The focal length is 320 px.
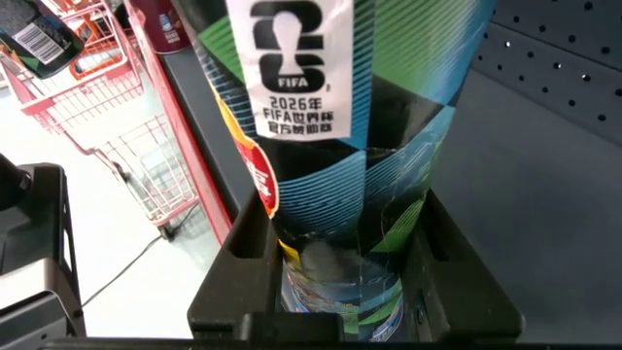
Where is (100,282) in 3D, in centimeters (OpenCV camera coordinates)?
(-86.2, 43.6, 130.5)

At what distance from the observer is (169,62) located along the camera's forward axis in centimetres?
45.0

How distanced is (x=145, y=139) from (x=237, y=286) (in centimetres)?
195.8

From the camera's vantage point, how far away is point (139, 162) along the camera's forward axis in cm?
168.9

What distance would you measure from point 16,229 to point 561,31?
0.69 meters

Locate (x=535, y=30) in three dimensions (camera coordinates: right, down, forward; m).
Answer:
(0.196, -0.128, 0.278)

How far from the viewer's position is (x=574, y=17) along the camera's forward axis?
0.815ft

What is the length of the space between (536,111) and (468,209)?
0.14m

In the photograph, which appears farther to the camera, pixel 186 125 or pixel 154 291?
pixel 154 291

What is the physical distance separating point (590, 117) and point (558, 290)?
0.543 ft

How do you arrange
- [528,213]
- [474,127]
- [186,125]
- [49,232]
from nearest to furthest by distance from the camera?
[528,213] → [474,127] → [186,125] → [49,232]

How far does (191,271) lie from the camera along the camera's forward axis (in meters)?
1.29

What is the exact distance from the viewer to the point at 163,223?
1406 millimetres

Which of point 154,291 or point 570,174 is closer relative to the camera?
point 570,174

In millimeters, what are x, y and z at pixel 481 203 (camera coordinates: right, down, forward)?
(129, 21, 241)

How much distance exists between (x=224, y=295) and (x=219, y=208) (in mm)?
208

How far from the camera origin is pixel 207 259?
1.30 m

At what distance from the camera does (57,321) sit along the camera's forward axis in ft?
1.31

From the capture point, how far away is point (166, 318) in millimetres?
1183

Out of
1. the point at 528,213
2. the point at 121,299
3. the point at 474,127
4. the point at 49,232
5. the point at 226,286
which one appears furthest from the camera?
the point at 121,299

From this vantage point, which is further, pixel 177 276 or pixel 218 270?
pixel 177 276

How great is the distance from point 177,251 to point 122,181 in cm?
56.1

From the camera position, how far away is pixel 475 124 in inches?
11.65
